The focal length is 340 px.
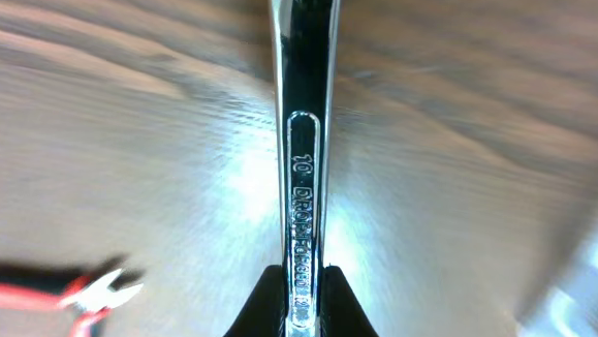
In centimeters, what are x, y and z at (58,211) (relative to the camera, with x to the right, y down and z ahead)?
(-11.5, 2.1, 16.2)

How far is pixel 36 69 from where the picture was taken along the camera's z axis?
13.2cm

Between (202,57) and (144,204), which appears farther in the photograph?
(144,204)

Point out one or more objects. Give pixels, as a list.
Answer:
- wrench [307, 133]

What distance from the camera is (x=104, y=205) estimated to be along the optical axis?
15.9 centimetres

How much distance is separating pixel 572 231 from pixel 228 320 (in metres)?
0.182

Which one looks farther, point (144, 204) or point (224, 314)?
point (224, 314)

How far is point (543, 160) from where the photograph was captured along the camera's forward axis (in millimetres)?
139

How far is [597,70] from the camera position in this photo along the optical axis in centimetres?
12.2

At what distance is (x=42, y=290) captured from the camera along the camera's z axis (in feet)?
0.580

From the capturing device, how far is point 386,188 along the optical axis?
0.149m

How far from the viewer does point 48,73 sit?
0.133m

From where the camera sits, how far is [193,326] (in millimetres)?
195

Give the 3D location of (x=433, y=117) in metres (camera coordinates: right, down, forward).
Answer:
(0.054, -0.021, 0.133)

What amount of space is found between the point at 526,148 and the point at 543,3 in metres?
0.056

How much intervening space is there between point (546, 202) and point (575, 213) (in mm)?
16

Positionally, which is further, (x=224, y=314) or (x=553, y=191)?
(x=224, y=314)

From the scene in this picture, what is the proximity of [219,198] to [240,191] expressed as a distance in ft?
0.035
